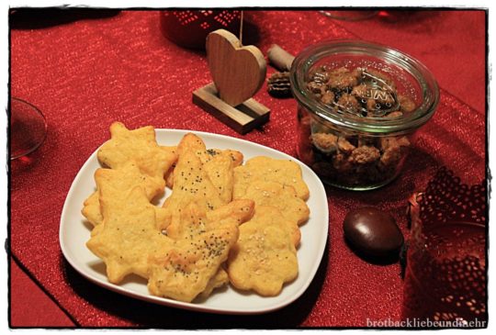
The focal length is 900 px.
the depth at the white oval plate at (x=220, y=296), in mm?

627 mm

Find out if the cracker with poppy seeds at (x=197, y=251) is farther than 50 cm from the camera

yep

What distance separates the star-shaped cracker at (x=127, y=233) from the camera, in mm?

631 mm

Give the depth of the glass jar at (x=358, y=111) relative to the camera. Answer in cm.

72 cm

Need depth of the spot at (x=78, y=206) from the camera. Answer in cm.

67 cm

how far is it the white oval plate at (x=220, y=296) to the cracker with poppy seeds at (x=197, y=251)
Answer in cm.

4 cm

